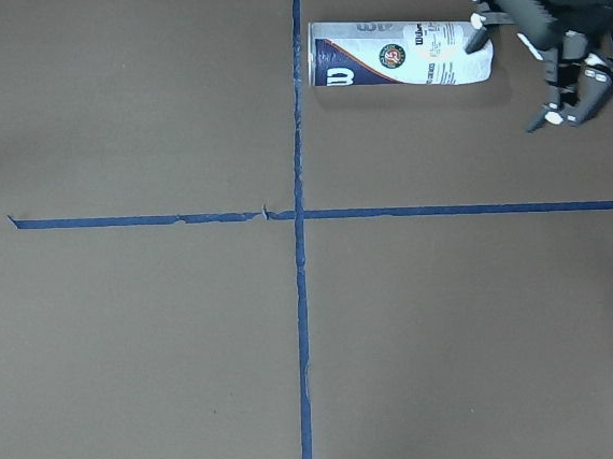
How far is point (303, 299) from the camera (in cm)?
79.6
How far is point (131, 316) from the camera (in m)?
0.780
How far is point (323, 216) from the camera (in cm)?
83.4
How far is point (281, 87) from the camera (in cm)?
89.4
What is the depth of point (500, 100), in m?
0.908
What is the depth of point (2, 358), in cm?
75.6
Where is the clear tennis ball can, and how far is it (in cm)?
(340, 54), 84.3 cm
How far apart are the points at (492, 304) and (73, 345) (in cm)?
44.1
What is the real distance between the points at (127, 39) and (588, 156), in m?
0.577
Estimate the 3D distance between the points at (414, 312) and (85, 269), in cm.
35.7
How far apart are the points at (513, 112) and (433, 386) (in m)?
0.335
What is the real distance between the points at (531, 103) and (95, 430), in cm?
60.3
